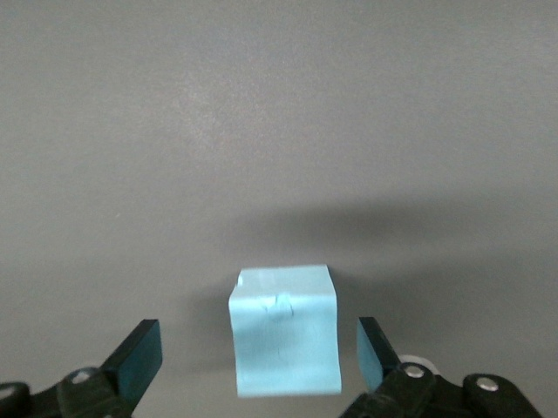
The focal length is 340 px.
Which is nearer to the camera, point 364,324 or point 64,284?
point 364,324

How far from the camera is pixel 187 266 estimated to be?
0.804 ft

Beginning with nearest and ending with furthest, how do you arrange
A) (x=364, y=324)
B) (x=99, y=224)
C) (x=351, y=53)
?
1. (x=364, y=324)
2. (x=351, y=53)
3. (x=99, y=224)

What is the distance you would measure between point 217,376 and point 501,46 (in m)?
0.305

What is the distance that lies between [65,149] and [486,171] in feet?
0.961

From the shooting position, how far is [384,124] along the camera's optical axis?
228 mm

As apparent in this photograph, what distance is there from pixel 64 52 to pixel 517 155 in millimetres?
316

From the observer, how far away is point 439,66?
0.222m

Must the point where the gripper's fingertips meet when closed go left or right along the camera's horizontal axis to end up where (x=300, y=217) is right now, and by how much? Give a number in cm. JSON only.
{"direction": "right", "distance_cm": 2.3}

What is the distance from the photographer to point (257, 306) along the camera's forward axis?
0.181 metres

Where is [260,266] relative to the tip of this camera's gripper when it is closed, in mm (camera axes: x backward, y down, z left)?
(-79, -24, 5)

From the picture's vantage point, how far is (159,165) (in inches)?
9.29

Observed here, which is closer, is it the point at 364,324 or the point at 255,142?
the point at 364,324

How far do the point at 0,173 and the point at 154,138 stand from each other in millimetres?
116

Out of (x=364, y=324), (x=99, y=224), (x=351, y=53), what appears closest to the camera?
(x=364, y=324)

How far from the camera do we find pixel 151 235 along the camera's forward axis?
24.3 cm

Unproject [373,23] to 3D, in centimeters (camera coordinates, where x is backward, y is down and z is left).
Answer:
(-22.0, -12.5, -6.0)

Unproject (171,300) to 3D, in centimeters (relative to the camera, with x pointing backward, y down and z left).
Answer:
(-24.9, 6.5, 8.2)

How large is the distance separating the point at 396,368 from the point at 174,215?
18.0 cm

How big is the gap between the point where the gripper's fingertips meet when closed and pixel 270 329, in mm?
18

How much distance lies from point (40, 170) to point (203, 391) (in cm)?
20.3

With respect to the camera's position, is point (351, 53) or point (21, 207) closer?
point (351, 53)

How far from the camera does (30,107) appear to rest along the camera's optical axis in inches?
9.20

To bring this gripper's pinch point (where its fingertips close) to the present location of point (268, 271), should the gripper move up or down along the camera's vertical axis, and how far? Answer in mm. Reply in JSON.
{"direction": "up", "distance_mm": 21}

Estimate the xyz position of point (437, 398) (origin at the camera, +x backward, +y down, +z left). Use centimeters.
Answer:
(-9.9, 5.5, -4.6)

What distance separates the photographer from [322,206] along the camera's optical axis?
9.31 inches
